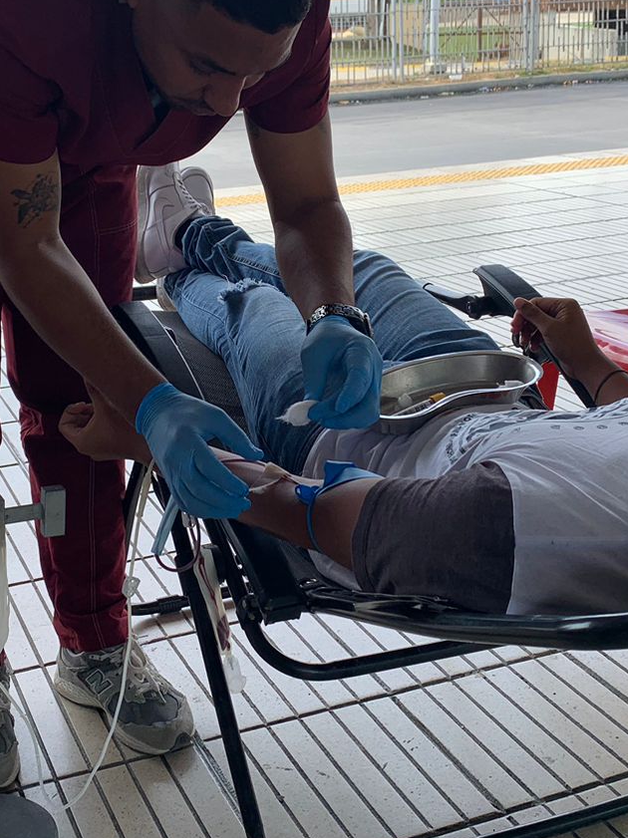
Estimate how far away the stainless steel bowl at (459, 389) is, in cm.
182.1
